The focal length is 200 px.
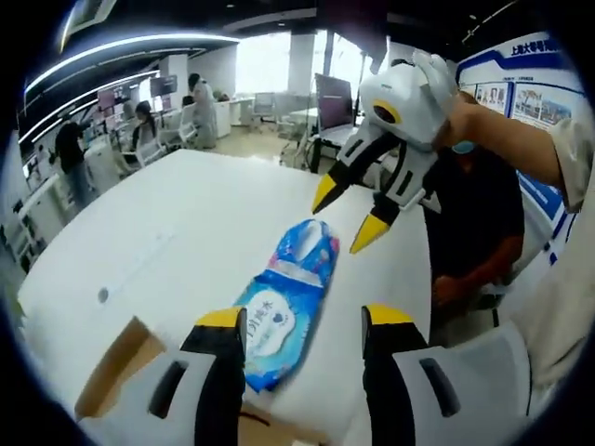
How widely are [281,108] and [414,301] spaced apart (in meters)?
4.568

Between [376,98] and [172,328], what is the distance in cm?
39.6

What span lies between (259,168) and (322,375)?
650mm

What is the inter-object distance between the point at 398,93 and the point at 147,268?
0.488 metres

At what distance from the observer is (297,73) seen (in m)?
3.684

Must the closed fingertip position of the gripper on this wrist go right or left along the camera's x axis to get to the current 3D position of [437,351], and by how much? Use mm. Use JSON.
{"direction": "right", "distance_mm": 56}

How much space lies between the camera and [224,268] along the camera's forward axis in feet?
1.113

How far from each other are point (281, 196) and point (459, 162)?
72.2cm

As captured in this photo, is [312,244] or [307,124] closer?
[312,244]

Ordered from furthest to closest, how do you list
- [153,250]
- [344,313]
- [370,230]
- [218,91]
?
1. [218,91]
2. [153,250]
3. [344,313]
4. [370,230]

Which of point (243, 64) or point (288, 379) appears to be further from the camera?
point (243, 64)

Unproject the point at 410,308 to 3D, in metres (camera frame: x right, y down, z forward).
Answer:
(0.192, 0.158, 0.295)

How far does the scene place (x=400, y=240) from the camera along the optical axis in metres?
0.437

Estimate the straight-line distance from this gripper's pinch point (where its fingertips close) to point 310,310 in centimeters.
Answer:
15.6

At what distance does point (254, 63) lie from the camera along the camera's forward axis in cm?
367.5

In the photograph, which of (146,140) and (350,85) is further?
(146,140)

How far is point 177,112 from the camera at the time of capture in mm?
2058

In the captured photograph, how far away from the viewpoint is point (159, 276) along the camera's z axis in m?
0.300

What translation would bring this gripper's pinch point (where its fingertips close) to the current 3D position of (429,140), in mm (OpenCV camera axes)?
(105, -117, 3)

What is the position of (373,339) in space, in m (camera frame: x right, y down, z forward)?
(0.031, 0.053, 0.073)

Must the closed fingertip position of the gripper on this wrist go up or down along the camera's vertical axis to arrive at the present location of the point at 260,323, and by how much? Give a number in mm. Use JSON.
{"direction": "down", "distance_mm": 87}

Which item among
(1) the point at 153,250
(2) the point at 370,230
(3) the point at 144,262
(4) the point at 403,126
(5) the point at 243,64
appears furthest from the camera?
(5) the point at 243,64

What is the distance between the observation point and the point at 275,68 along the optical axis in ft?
12.114

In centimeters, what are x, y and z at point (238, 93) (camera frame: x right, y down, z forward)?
(-172.9, -332.7, 410.9)

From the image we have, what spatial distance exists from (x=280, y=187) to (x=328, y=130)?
323mm

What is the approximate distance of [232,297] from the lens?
29.6 centimetres

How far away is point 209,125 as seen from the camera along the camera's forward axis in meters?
2.864
